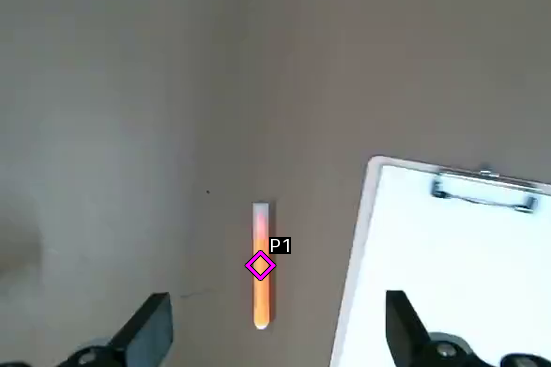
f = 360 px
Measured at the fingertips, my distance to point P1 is 228mm.
